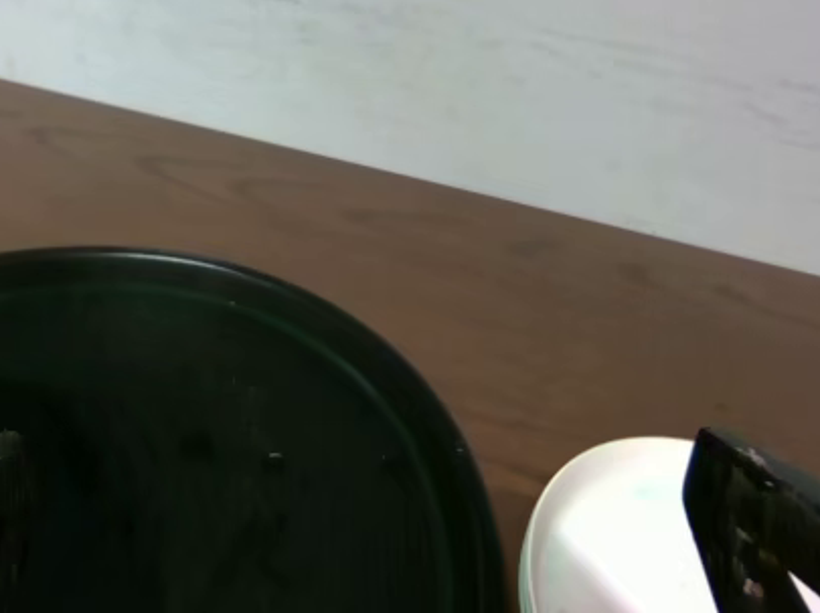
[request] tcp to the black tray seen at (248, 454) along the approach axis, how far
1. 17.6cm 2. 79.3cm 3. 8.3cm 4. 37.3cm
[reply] 1
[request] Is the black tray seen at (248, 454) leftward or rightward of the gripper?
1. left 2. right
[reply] 1
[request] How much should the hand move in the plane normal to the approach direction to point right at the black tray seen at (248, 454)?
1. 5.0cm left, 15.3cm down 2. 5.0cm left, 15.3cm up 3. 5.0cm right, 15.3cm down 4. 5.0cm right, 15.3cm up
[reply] 1
